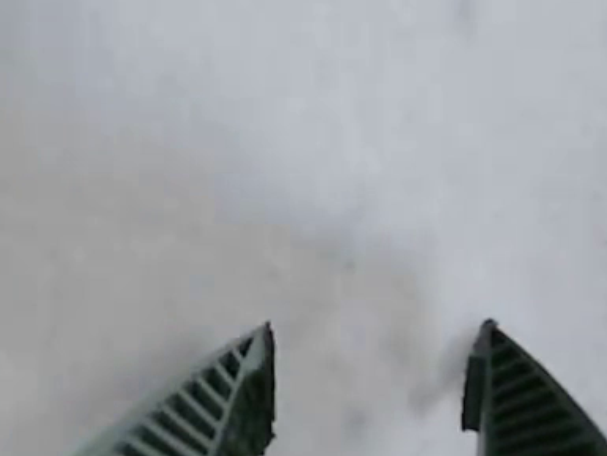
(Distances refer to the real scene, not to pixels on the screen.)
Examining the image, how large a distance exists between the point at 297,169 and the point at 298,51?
2.3 cm

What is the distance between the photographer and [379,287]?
140 mm

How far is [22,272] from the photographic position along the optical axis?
14.1 centimetres

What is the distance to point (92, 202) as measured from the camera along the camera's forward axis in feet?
0.460

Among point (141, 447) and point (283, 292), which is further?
point (283, 292)

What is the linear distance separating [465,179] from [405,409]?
47mm

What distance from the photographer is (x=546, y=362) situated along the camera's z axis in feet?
0.458

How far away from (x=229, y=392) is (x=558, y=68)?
3.44 inches

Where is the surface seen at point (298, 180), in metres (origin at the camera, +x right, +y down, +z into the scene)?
(-0.001, -0.009, 0.139)

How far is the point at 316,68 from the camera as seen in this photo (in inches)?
5.45

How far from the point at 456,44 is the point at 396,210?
3.4 centimetres

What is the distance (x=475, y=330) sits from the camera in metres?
0.140

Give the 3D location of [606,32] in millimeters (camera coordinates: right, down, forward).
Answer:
(58, -38, 137)

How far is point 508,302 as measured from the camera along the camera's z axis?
0.457 ft

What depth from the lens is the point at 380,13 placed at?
13.8cm

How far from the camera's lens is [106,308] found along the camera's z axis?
14.1 cm

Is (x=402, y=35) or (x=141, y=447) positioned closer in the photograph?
(x=141, y=447)

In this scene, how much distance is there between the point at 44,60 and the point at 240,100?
39 millimetres

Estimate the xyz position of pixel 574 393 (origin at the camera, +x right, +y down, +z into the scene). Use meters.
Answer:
(0.053, 0.032, 0.140)

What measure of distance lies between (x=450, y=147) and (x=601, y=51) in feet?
0.113

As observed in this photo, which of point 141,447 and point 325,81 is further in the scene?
point 325,81
